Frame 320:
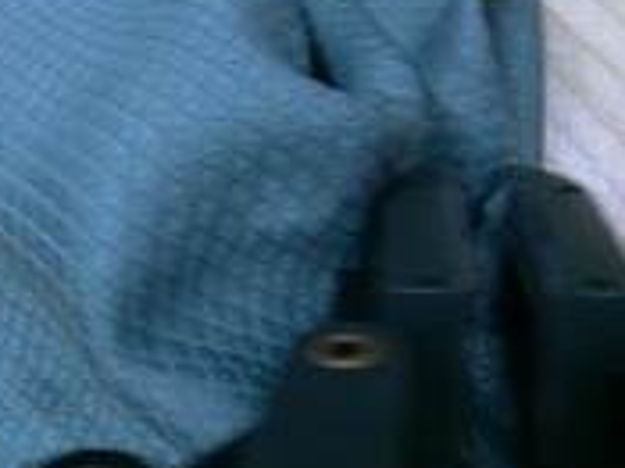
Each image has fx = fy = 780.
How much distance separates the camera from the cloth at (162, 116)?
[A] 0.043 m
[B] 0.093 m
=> [B] 0.093 m
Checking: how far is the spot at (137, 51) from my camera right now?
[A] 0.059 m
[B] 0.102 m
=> [B] 0.102 m
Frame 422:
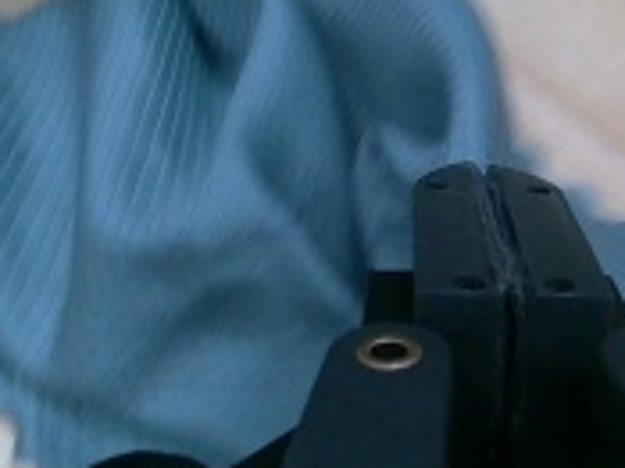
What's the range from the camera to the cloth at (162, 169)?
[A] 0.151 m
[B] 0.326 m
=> [A] 0.151 m
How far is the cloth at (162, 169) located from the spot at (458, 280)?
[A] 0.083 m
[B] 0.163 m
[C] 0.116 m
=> [A] 0.083 m
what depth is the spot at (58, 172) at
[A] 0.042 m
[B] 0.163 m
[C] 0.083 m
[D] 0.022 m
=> [B] 0.163 m
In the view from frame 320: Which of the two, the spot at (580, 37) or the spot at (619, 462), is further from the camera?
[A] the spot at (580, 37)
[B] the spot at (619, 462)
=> [A] the spot at (580, 37)
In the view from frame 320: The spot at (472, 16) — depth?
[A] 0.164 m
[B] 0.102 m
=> [B] 0.102 m
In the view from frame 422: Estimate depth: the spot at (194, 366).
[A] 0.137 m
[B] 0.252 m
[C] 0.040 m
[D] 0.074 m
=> [A] 0.137 m
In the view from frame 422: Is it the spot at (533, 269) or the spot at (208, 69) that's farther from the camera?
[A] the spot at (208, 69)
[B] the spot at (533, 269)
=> [A] the spot at (208, 69)
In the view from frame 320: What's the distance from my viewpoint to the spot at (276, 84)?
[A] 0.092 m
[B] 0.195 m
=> [A] 0.092 m
